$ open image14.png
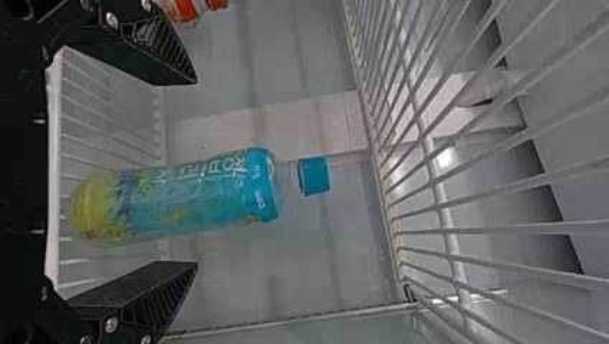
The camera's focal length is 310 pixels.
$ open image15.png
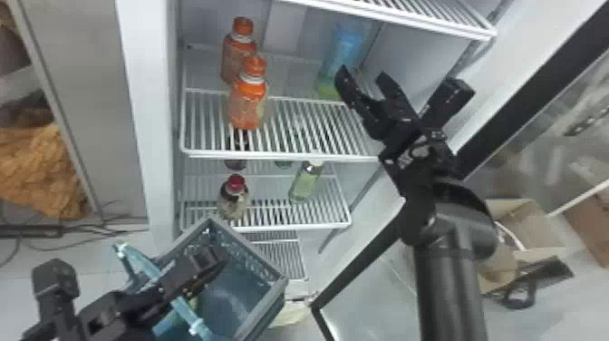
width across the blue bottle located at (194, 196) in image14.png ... 0.05 m
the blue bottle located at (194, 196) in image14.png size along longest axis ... 0.16 m
